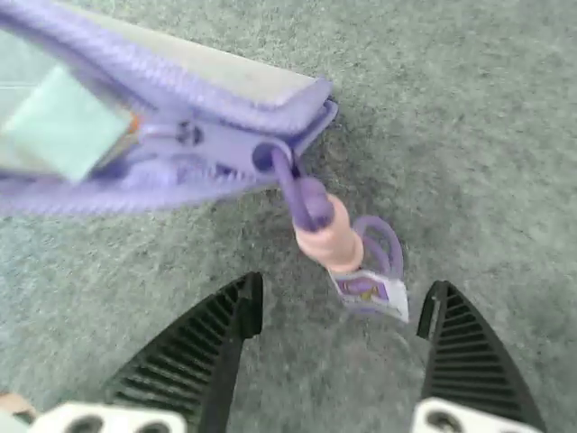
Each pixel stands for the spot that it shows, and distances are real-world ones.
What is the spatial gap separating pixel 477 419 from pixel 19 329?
26.4 cm

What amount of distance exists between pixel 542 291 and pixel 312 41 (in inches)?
8.36

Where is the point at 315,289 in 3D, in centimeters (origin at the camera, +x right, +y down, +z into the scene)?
(1.0, 4.0, 22.4)

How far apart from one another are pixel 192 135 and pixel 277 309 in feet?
0.46

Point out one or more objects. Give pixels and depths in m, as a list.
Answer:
- pale green block (68, 121): 0.092 m

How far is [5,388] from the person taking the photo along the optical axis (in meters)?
0.23

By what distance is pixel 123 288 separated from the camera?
24.2 centimetres

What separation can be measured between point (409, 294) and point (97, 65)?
17.7cm

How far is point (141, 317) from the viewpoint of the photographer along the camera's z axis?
0.23 meters

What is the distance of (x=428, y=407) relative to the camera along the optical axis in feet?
0.24

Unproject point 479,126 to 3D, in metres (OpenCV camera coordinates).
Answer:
(0.108, -0.054, 0.242)

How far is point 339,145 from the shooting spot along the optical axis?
0.25 meters

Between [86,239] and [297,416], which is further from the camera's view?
[86,239]

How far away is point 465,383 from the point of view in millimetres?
84

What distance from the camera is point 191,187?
10.8 centimetres

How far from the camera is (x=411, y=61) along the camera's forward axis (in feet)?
0.87

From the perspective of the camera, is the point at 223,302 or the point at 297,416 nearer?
the point at 223,302

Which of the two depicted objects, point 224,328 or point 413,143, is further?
point 413,143
